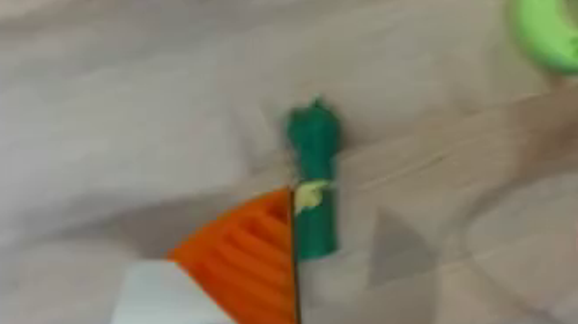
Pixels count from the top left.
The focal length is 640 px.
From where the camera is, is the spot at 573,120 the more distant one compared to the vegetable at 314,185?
Yes

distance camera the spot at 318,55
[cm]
Roughly 42.7 centimetres from the viewpoint.

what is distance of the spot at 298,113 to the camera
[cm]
Roughly 40.6 centimetres from the viewpoint.

